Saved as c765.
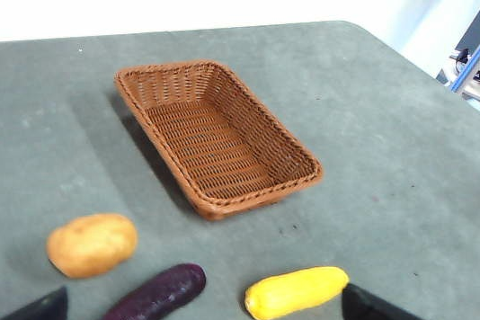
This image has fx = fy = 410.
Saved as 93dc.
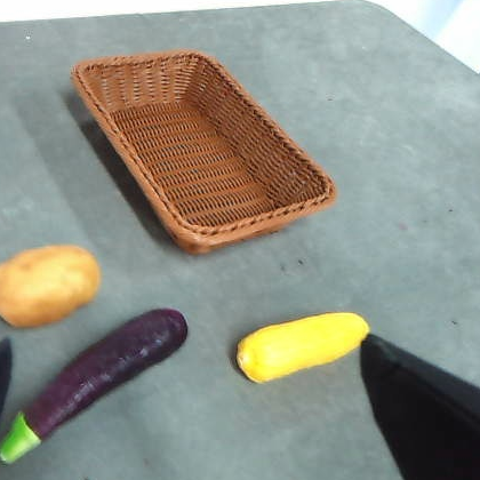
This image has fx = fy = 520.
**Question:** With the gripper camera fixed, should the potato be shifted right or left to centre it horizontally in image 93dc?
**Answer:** right

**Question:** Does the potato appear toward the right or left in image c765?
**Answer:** left

